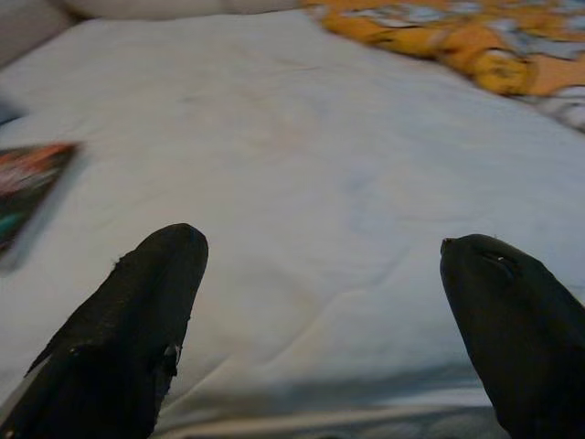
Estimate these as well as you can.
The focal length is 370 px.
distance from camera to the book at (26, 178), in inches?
That's 16.7 in.
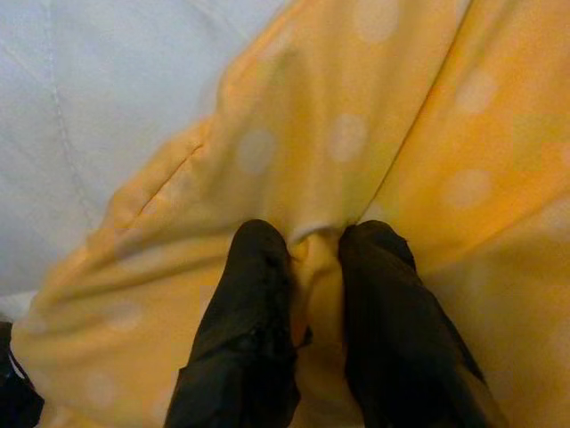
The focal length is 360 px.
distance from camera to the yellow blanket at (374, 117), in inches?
That's 3.3 in.
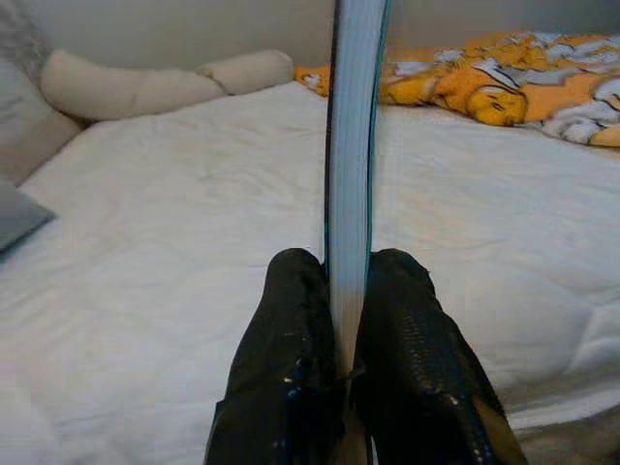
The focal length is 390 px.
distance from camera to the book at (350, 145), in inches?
That's 2.7 in.
